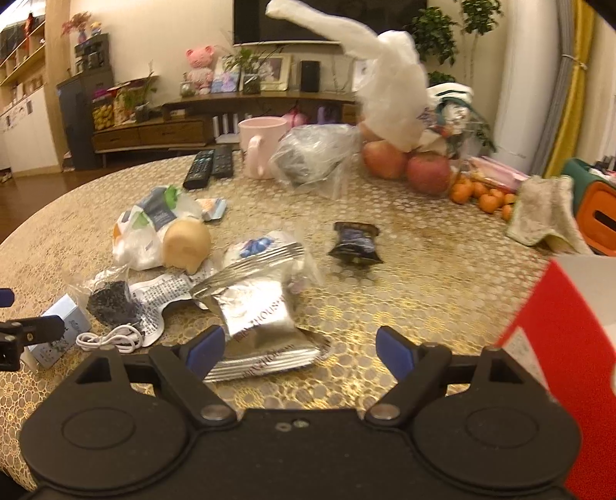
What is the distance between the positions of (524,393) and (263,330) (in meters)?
0.16

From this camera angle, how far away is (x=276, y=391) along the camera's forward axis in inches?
7.55

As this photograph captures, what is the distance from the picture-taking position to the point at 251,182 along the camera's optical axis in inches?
18.27

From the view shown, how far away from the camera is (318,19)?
23.9 cm

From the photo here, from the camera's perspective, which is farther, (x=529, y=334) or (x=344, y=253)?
(x=344, y=253)

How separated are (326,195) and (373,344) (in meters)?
0.26

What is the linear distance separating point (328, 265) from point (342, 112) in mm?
1375

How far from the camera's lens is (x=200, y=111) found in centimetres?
163.3

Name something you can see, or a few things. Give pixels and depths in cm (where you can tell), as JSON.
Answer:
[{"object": "red box", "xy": [569, 369]}, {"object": "silver foil packet", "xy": [258, 319], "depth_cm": 18.8}, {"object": "cloth", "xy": [546, 212], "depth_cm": 37.0}, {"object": "black snack pack", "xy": [354, 242], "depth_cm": 28.7}]

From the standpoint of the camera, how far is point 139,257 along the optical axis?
0.28 m

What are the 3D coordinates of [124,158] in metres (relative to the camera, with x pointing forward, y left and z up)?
(1.939, 1.484, 0.869)

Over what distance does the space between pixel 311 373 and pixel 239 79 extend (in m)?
1.98

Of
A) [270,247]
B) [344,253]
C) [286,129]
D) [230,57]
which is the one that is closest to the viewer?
[270,247]

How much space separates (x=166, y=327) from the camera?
0.23 metres

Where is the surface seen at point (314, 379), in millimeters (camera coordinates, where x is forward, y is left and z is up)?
(201, -9, -87)

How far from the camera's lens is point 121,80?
1728mm

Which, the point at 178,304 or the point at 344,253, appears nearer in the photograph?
the point at 178,304

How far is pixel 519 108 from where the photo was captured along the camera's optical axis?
102.6cm
